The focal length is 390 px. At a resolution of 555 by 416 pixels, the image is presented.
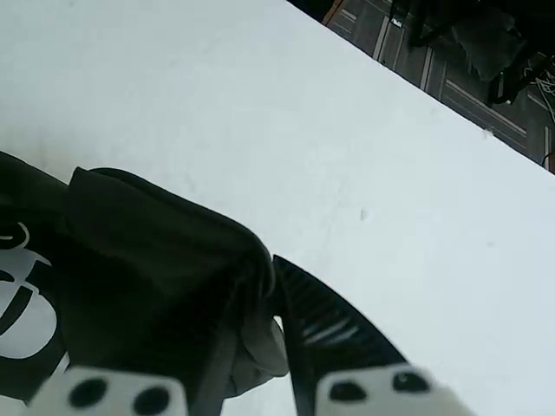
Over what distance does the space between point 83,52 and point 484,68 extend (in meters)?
2.04

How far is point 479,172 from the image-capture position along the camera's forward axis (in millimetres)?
450

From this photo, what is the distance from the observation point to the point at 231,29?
378 mm

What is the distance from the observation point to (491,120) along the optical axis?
1846mm

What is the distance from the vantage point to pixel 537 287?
425mm

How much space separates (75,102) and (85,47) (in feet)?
0.17

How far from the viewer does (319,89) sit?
396 mm

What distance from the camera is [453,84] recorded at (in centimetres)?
182.2

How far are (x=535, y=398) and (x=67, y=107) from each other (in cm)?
48.5

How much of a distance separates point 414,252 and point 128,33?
32.3 cm

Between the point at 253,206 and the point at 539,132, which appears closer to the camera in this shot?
the point at 253,206

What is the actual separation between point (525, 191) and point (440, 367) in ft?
0.84

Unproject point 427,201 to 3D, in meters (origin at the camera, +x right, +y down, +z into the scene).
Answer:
(0.146, -0.007, 0.403)

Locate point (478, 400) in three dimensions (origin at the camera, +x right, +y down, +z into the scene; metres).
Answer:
(0.170, 0.171, 0.348)

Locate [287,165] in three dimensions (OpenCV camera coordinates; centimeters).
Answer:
(0.1, -3.8, 35.1)

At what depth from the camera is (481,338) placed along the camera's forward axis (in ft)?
1.22

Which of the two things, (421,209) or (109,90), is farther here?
(421,209)

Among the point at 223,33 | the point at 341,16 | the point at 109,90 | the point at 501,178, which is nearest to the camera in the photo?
the point at 109,90

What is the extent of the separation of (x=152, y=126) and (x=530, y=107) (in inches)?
87.69

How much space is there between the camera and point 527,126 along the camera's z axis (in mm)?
1949

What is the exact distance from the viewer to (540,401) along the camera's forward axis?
1.231ft

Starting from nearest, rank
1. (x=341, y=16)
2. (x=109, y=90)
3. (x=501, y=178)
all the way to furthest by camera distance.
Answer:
(x=109, y=90)
(x=501, y=178)
(x=341, y=16)

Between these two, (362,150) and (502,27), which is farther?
(502,27)
